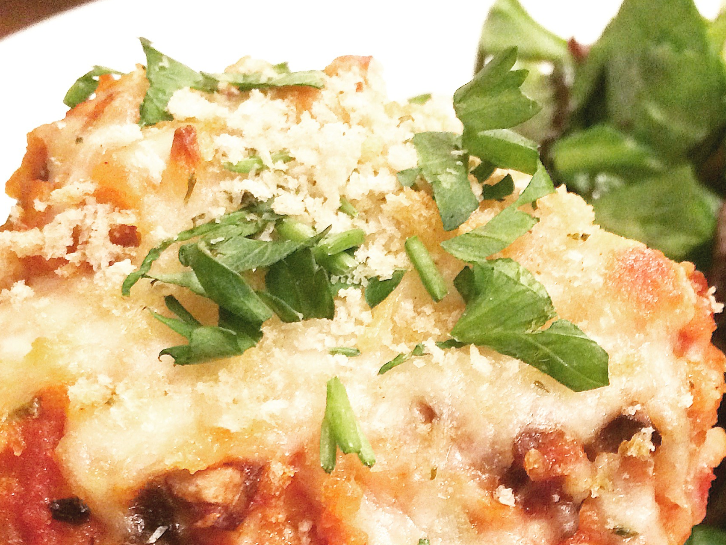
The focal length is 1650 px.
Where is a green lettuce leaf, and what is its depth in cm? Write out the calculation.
Position in the image: (661, 212)
Endpoints: (594, 209), (716, 213)
Span in the image = √((716 − 594)² + (213 − 209)²) = 122 px
Physical span ≈ 2.0 cm
Depth = focal length × physical span ÷ span in the image = 1650 × 2.0 ÷ 122 = 27.0 cm
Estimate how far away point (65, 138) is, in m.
0.200
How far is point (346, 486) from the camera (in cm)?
17.9
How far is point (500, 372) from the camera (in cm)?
18.7
